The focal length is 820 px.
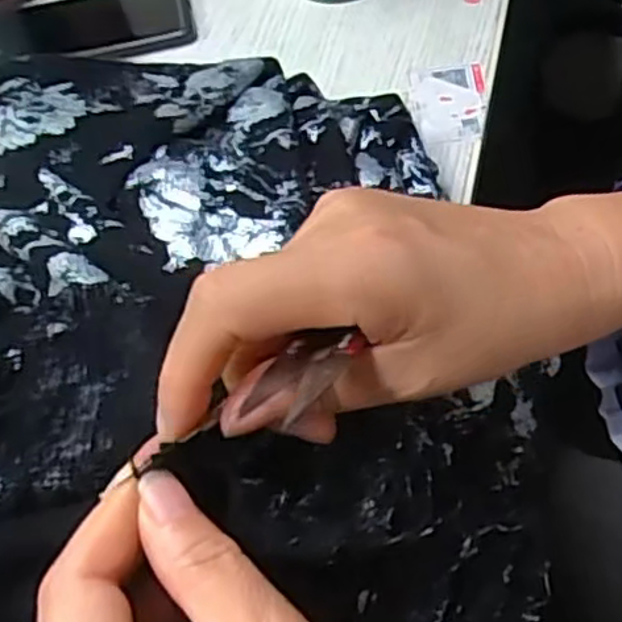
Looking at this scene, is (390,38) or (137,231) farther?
(390,38)

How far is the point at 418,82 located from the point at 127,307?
1.003 feet

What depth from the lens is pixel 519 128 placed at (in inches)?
40.60

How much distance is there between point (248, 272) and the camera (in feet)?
0.672

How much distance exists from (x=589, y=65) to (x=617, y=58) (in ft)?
0.151

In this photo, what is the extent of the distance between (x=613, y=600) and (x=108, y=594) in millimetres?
393

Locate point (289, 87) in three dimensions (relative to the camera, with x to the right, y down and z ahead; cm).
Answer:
(-1.0, -11.2, 40.9)

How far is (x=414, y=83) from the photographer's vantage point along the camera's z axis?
0.505 m

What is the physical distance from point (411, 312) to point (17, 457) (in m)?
0.119

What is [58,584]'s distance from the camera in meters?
0.198

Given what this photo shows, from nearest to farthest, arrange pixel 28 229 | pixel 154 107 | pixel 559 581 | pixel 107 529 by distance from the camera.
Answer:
pixel 107 529, pixel 28 229, pixel 154 107, pixel 559 581

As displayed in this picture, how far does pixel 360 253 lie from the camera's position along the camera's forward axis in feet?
0.672

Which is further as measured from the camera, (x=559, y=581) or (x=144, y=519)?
(x=559, y=581)

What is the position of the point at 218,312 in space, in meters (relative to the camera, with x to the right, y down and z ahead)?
(-0.022, 0.000, 0.203)

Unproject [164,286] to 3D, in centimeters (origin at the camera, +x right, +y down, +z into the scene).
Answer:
(-5.1, -0.9, 29.7)

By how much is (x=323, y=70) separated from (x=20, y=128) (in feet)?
0.709

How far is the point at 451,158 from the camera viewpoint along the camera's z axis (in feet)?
1.518

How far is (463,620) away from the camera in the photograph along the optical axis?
265mm

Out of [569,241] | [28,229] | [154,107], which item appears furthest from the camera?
[154,107]

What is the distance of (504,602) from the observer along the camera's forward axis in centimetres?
27.2

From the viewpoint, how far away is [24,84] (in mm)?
403

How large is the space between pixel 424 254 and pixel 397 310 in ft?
0.053
